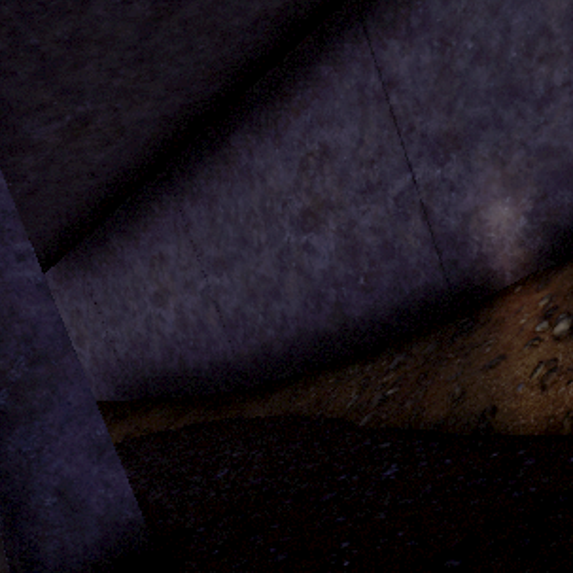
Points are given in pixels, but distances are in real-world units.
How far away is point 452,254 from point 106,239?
23.1ft

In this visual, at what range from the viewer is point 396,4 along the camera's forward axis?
5480 mm

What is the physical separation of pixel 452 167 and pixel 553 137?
0.94 meters

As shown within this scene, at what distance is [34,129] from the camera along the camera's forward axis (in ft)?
21.1

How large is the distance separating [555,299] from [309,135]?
3515 millimetres

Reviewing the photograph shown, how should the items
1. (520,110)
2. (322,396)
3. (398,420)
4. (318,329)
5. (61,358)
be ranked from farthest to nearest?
(318,329)
(322,396)
(520,110)
(398,420)
(61,358)

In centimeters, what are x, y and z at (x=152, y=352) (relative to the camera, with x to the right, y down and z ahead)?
(-228, 122, 1080)

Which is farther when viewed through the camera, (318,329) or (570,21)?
(318,329)

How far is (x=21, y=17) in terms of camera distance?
4.63m

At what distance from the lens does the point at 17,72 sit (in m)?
5.31

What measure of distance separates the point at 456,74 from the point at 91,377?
10.5 m

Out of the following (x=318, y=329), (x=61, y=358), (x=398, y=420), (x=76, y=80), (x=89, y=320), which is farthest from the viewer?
(x=89, y=320)

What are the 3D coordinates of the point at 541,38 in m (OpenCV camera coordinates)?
(1.91, -1.80, 4.57)

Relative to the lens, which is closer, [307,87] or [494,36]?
[494,36]

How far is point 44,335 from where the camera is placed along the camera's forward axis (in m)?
3.20

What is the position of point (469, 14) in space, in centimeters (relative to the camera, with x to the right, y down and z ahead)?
(148, -211, 497)

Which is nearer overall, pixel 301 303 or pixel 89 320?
pixel 301 303

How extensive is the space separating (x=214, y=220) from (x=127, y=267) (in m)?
2.89

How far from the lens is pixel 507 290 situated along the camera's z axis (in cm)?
505

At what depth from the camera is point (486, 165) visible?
16.8 ft

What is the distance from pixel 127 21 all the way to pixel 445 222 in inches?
119

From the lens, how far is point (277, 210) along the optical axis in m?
7.33

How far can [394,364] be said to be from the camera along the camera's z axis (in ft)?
17.8
